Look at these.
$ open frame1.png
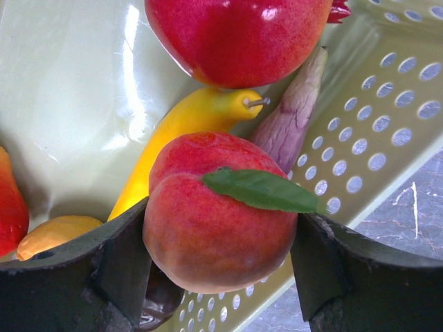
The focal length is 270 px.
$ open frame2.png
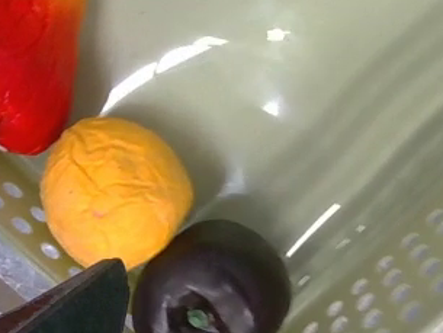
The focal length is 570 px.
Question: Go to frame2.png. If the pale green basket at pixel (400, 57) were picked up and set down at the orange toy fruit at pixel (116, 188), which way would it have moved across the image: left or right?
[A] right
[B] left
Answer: B

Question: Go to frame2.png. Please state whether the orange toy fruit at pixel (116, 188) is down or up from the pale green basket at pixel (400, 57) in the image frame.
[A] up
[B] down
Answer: B

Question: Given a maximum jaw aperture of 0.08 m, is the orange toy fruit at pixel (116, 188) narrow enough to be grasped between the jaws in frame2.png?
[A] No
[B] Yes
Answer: B

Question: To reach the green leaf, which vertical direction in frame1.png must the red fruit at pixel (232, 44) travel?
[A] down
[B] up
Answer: A

